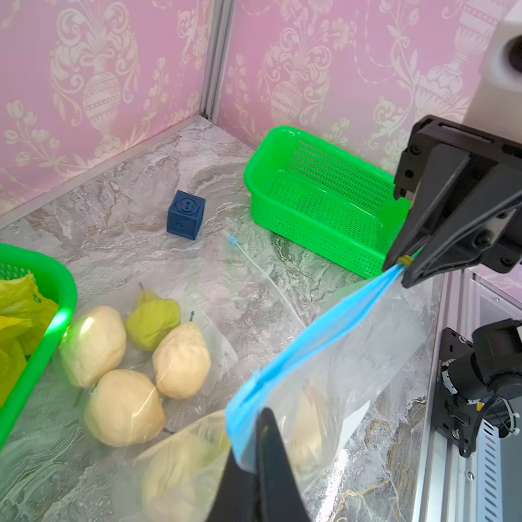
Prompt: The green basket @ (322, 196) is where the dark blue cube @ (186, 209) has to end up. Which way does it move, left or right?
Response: Right

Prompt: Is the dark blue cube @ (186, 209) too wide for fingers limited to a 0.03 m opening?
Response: Yes

